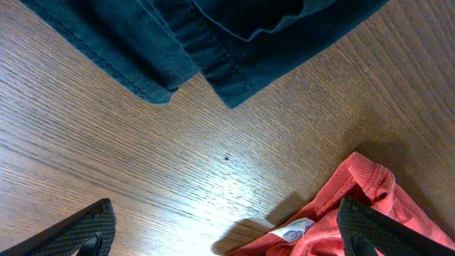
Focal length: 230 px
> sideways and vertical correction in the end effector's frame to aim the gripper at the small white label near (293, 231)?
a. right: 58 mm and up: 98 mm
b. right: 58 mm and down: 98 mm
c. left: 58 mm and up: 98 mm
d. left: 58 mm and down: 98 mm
b. right: 58 mm and down: 98 mm
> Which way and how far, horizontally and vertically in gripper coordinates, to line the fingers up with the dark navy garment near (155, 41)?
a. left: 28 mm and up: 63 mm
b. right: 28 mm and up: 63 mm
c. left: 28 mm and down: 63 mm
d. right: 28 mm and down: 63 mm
a. left: 28 mm and up: 63 mm
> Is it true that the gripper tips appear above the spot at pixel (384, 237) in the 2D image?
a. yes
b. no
a. yes
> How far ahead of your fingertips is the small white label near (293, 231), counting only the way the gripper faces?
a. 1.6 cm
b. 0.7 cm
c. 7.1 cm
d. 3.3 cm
c. 7.1 cm
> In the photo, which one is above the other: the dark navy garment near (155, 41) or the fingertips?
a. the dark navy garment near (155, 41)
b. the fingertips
a. the dark navy garment near (155, 41)
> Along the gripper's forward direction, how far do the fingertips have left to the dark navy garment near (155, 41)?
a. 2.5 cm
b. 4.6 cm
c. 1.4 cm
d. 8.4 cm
a. 2.5 cm
